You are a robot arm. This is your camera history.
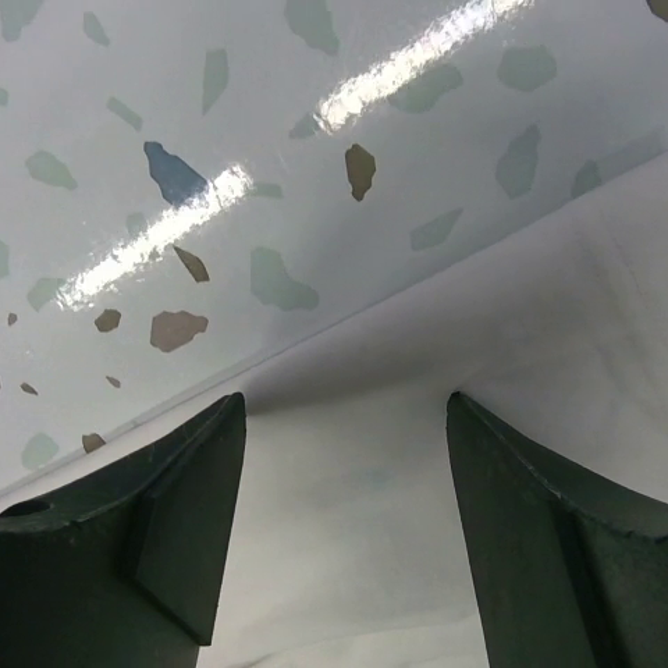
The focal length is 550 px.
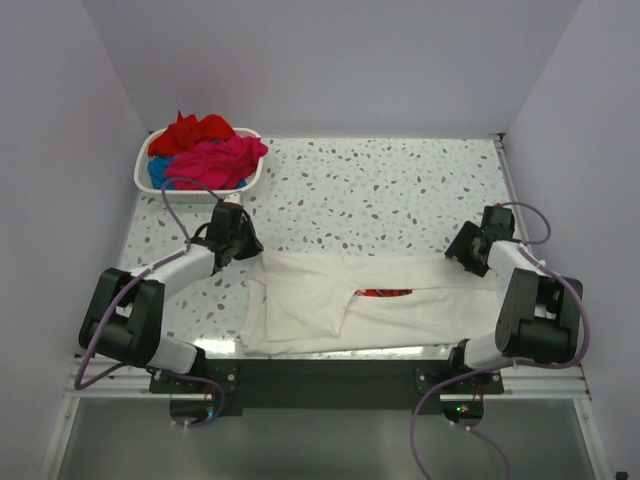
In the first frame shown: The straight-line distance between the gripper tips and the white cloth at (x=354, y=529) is 5.0 cm.
